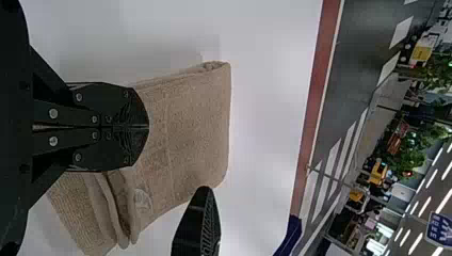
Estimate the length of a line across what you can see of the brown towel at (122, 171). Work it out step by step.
Real span: about 20.7 cm
Opposite edges: (59, 216), (229, 97)
Span in the image = sqrt((229 - 59)^2 + (216 - 97)^2) = 208 px
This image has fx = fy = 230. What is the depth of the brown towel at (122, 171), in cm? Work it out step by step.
Depth = focal length * real span / span in the image = 230 * 20.7 / 208 = 22.9 cm
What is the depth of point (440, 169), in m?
8.061
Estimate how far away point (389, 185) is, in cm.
859.7
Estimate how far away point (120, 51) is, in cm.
21.4
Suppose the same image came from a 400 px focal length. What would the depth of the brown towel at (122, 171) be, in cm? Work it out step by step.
Depth = focal length * real span / span in the image = 400 * 20.7 / 208 = 39.8 cm
